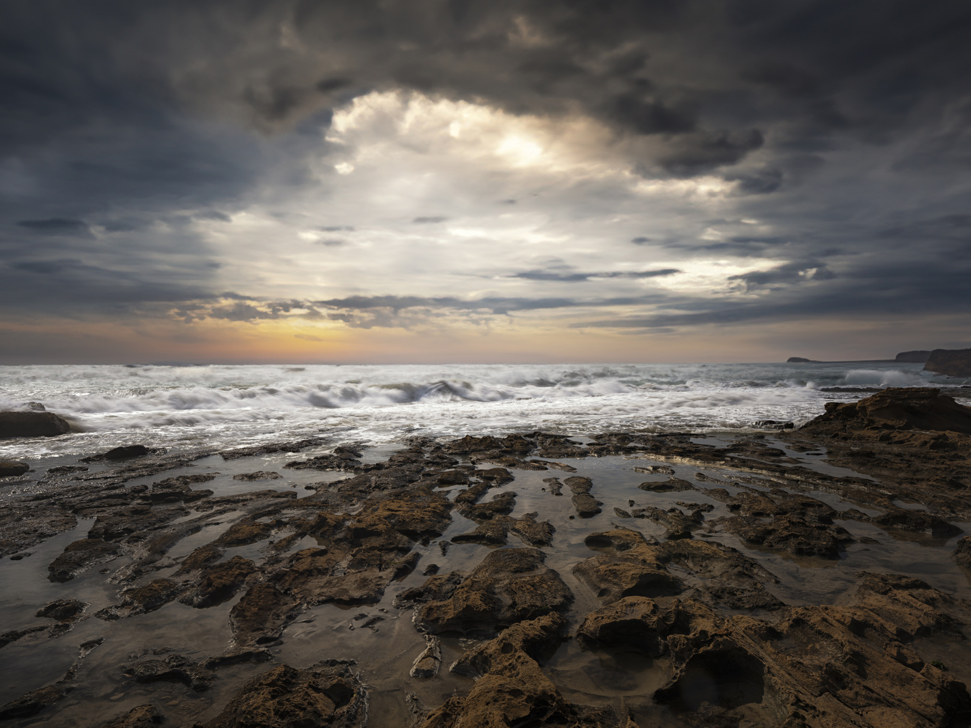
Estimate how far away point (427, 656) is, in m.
2.971
